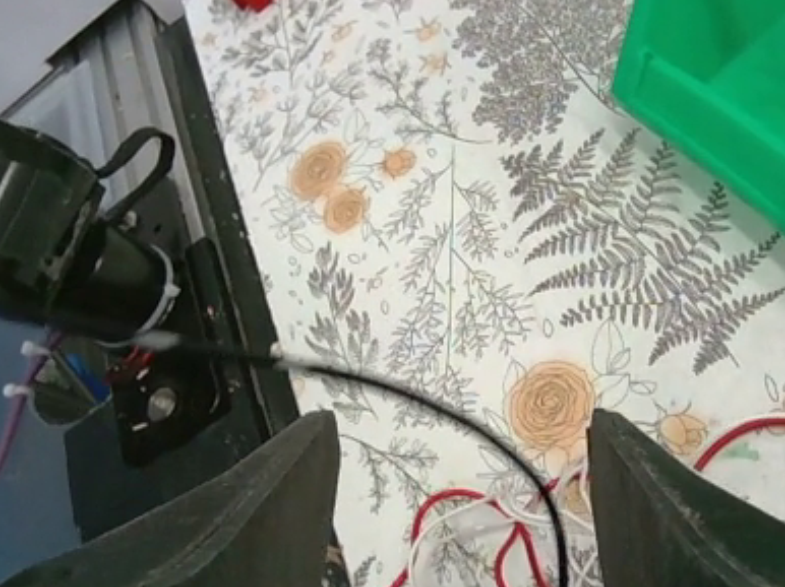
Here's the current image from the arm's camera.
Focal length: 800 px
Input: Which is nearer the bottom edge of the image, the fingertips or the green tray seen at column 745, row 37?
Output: The fingertips are closer to the bottom edge than the green tray seen at column 745, row 37.
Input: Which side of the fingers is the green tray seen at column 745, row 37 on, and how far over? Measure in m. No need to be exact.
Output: Maybe 0.12 m to the right.
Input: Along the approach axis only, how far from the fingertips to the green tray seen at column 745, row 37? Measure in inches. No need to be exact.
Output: 10 in or so.
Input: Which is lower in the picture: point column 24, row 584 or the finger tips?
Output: Point column 24, row 584 is lower in the picture.
